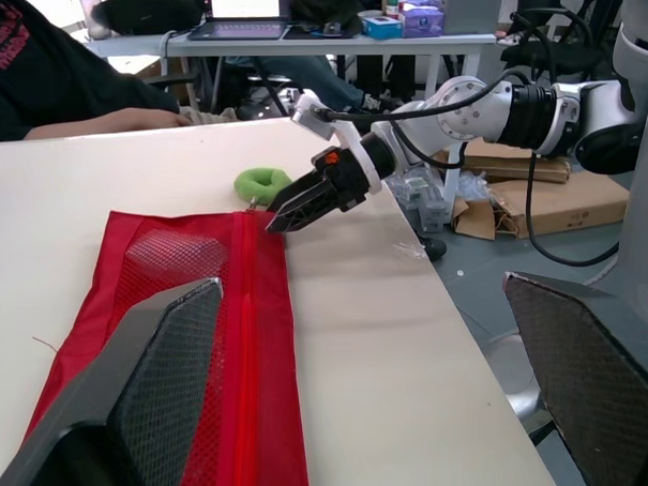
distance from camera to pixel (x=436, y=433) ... 26.4 centimeters
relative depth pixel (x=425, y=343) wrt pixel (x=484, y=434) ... 5.6 centimeters
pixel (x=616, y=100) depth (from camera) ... 35.2 centimeters
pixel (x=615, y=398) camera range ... 6.4 centimeters
